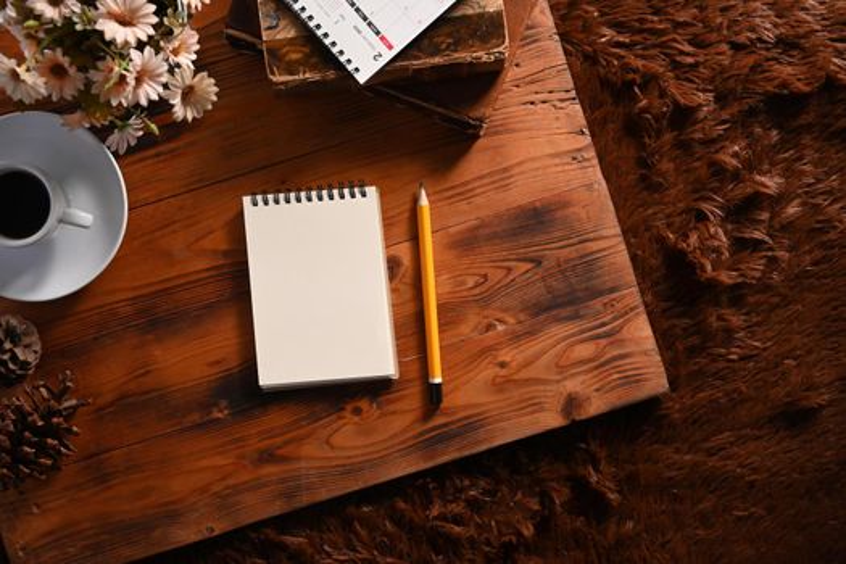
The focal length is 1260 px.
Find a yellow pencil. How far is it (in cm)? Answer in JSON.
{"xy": [429, 298], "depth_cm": 103.8}
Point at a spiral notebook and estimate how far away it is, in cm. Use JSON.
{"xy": [319, 287], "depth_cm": 103.2}
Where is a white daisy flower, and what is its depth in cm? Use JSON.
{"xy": [147, 76], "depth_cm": 89.3}
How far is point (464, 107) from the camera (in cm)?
101.6
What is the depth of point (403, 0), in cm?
98.0
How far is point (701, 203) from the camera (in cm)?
120.7
